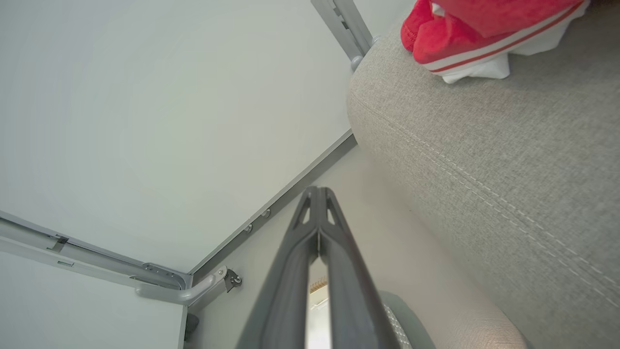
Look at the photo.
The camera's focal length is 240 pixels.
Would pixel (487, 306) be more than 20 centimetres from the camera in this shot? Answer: Yes
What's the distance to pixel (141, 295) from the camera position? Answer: 70.7 centimetres
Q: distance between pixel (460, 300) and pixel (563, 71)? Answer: 39.3 centimetres
